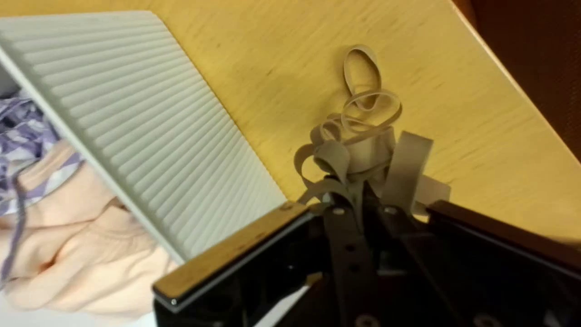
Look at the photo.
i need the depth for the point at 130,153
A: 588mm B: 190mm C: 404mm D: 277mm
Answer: B
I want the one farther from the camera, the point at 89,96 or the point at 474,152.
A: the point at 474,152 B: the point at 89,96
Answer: A
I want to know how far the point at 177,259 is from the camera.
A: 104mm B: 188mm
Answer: B
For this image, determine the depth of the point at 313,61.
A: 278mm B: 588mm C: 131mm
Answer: A
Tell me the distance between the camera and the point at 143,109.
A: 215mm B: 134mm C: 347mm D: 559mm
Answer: A
